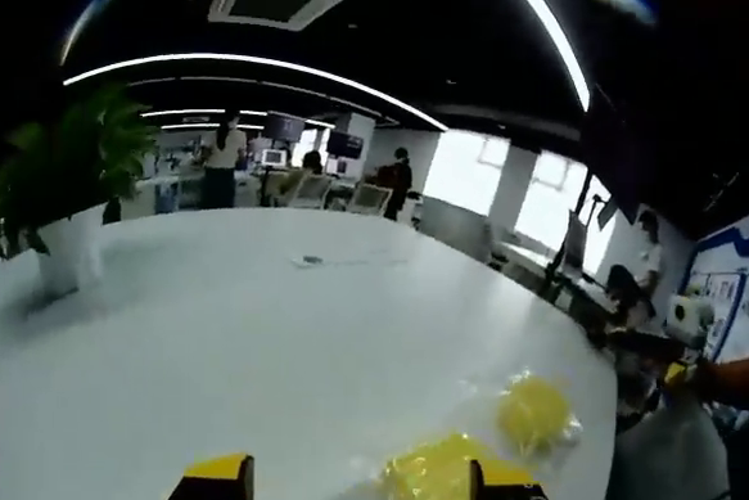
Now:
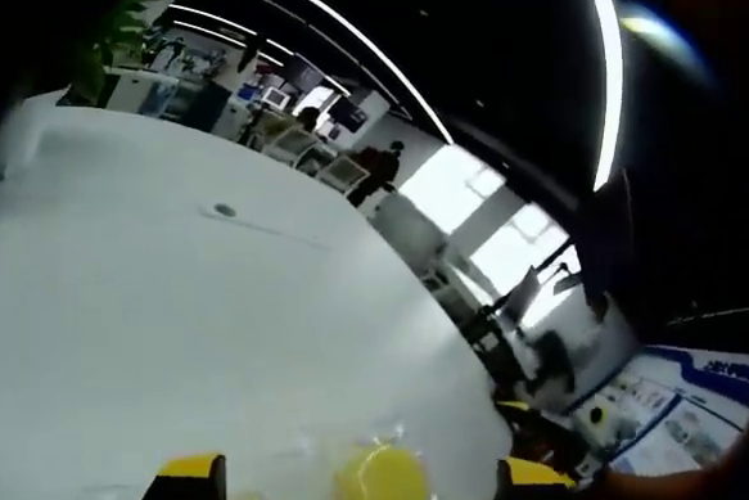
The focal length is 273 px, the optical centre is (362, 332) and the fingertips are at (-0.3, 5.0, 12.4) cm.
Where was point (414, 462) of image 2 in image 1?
[550, 382]
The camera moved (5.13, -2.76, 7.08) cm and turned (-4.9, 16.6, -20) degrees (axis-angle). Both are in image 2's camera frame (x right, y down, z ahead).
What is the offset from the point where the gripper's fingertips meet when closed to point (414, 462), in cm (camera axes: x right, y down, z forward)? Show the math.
Match in image 1: (550, 382)
Lens distortion: too large to triangulate
Depth ≈ 22.4 cm
Right of the camera ≈ 4.7 cm
Down from the camera ≈ 11.7 cm
From the fingertips = (right, down, depth) − fingertips = (4.7, 11.7, 22.4) − (-0.3, 5.0, 12.4) = (5.0, 6.7, 10.0) cm
Between the fingers? no
